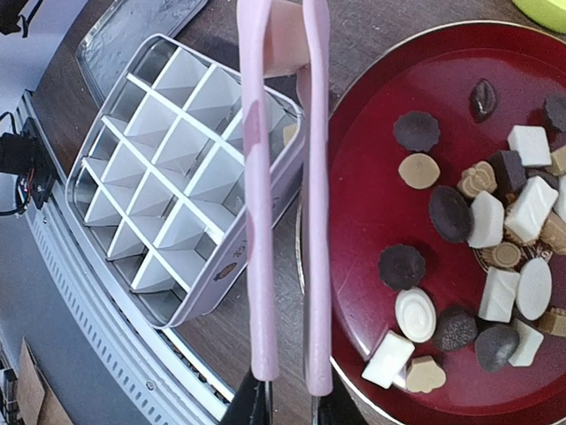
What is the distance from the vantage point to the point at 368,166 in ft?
0.662

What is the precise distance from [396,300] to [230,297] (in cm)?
12.8

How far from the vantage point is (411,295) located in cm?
17.5

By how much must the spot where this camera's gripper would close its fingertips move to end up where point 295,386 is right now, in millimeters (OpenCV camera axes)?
(5, 85, 118)

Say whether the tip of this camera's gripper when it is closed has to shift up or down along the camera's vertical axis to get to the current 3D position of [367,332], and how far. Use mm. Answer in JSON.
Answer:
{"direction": "down", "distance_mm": 31}

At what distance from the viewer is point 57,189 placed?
334 mm

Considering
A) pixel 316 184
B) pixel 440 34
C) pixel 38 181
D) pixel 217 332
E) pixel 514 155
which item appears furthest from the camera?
pixel 38 181

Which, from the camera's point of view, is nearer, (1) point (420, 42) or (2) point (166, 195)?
(1) point (420, 42)

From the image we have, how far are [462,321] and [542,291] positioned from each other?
6.1 cm

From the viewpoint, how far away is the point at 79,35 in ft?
1.201

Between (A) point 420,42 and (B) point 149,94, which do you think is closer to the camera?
(A) point 420,42

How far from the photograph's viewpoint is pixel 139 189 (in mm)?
208

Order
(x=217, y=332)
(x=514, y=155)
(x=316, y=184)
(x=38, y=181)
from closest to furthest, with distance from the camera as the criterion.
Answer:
(x=316, y=184)
(x=514, y=155)
(x=217, y=332)
(x=38, y=181)

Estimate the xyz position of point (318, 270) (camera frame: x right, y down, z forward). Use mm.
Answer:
(7, 14, 67)

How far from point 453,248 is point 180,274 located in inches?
7.33

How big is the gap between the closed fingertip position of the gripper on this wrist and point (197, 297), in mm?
116

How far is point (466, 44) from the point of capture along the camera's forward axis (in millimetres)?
174

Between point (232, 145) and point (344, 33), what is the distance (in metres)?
0.137

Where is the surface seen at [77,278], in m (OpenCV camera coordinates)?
(-0.259, 0.084, 0.301)

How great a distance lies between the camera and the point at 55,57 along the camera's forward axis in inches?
15.40

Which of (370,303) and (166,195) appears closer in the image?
(370,303)

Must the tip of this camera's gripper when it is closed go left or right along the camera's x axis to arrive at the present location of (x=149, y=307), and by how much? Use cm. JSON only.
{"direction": "left", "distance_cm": 10.8}

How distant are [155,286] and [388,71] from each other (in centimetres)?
24.3

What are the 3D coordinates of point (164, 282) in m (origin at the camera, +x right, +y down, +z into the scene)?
(-0.102, 0.059, 0.229)

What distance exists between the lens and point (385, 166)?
0.198 meters

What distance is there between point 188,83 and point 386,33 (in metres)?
0.171

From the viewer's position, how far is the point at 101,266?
0.944 feet
